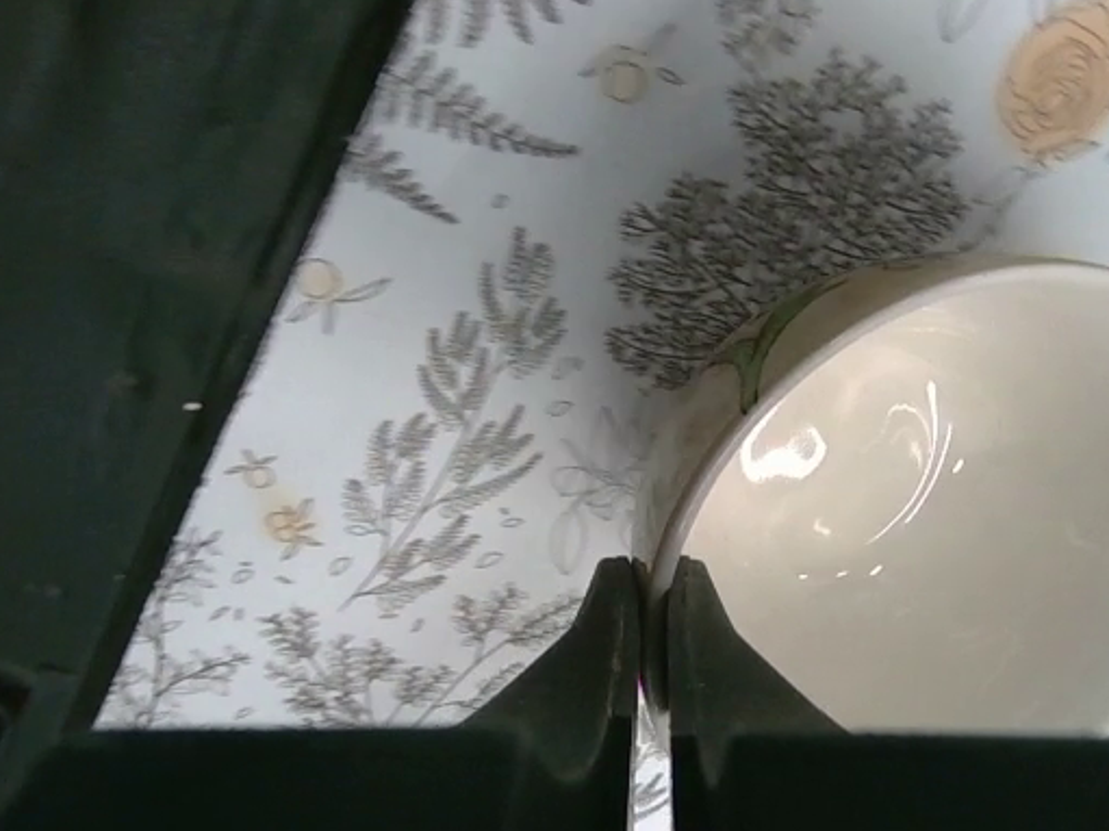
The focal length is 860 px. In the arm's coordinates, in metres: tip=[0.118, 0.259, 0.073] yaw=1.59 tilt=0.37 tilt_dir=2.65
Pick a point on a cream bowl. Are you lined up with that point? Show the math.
Cream bowl: at (990, 493)
Going straight down, the gripper lands at: (613, 407)
Error right in the picture: about 0.080 m
Error up in the picture: about -0.013 m
Picture right, in the arm's axes = (cos(yaw), sin(yaw)) = (cos(1.59), sin(1.59)) = (-0.019, 1.000)
Picture up, in the arm's axes = (-sin(yaw), cos(yaw)) = (-1.000, -0.019)
Move = error right * picture right + error up * picture up = 0.080 * (-0.019, 1.000) + (-0.013) * (-1.000, -0.019) = (0.011, 0.080) m
Goal = tip + move = (0.118, 0.259) + (0.011, 0.080) = (0.129, 0.339) m
Length of the move = sqrt(0.011^2 + 0.080^2) = 0.081 m
Lined up (within 0.02 m)? 0.081 >= 0.02, so no
